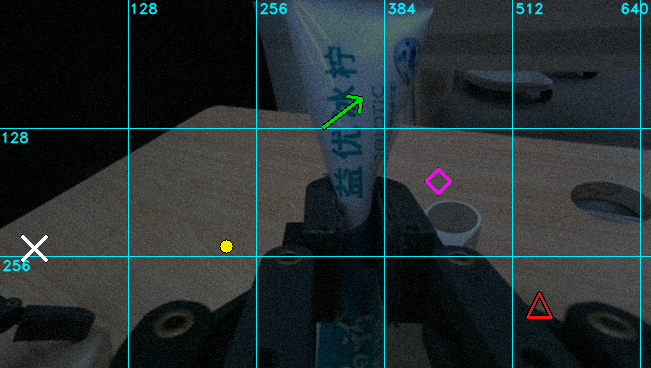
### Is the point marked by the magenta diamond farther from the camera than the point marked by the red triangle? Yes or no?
yes

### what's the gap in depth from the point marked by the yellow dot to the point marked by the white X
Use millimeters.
approx. 47 millimeters

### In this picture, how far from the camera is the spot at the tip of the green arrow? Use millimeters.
approx. 85 millimeters

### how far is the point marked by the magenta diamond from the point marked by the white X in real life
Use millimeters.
approx. 406 millimeters

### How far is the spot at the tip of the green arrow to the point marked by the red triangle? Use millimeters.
approx. 192 millimeters

